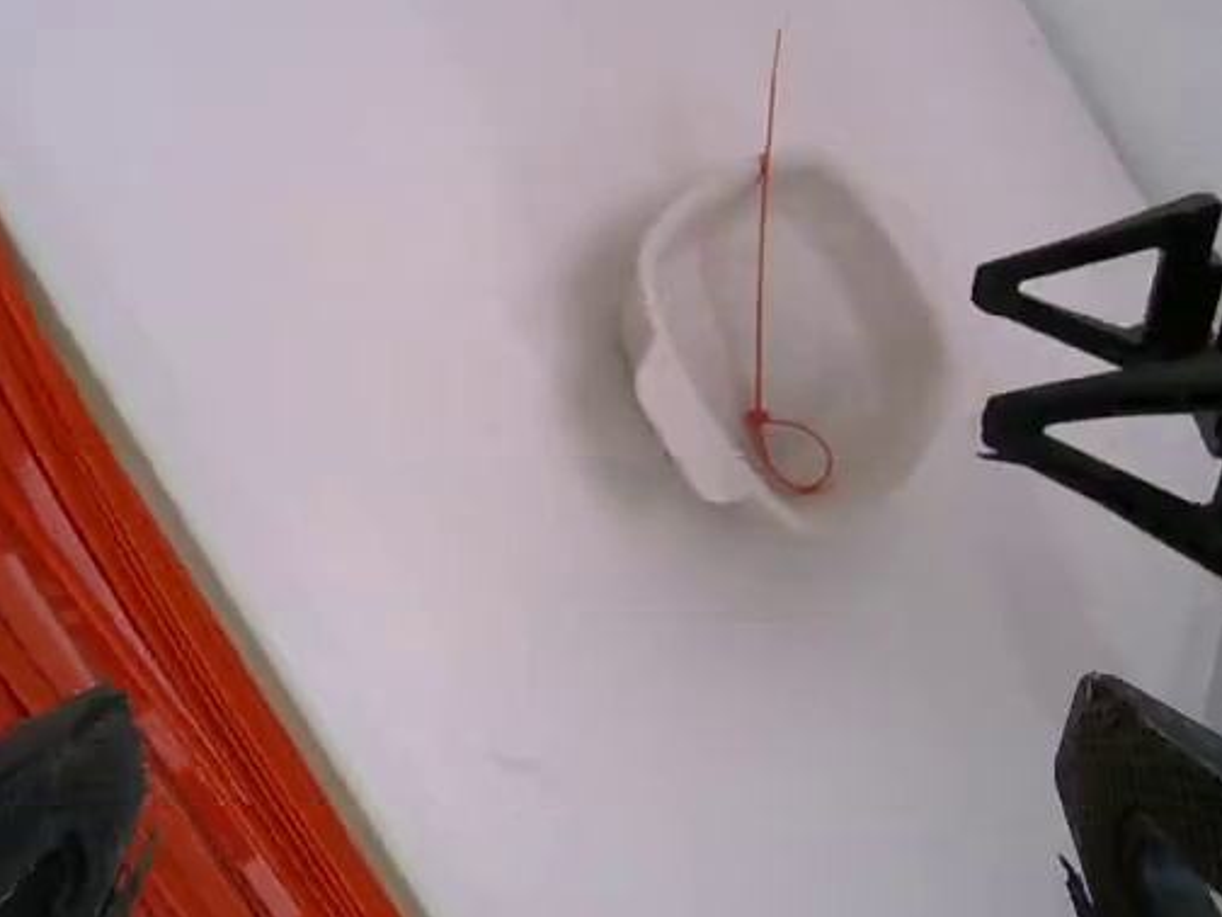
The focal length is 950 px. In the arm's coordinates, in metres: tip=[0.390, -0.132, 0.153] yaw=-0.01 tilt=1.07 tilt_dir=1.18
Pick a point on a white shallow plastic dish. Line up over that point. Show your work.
White shallow plastic dish: at (857, 343)
Where the gripper would land: (185, 829)
Offset right in the image ≈ 0.278 m
Offset up in the image ≈ 0.231 m
Image right, in the arm's axes = (cos(yaw), sin(yaw)) = (cos(-0.01), sin(-0.01)) = (1.000, -0.010)
Image up, in the arm's axes = (-sin(yaw), cos(yaw)) = (0.010, 1.000)
Move = offset right × image right + offset up × image up = 0.278 × (1.000, -0.010) + 0.231 × (0.010, 1.000) = (0.280, 0.228) m
Target = tip + move = (0.390, -0.132) + (0.280, 0.228) = (0.670, 0.096) m
Distance to move = √(0.280² + 0.228²) = 0.361 m
Lined up before moving (within 0.02 m)? 0.361 ≥ 0.02, so no
